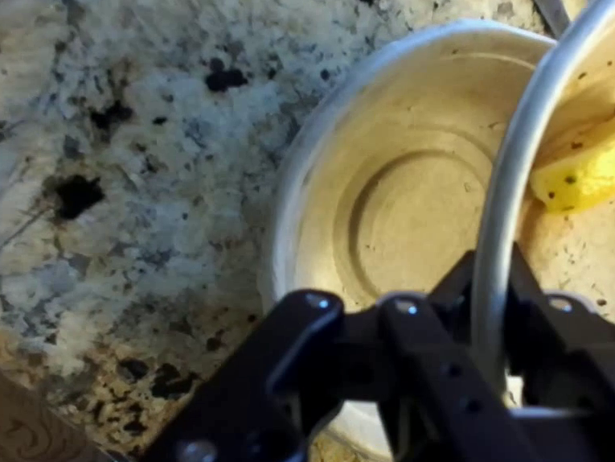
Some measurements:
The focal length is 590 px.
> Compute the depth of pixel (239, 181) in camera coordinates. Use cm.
27.4
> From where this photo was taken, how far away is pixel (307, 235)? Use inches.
10.3
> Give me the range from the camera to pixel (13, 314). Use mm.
258
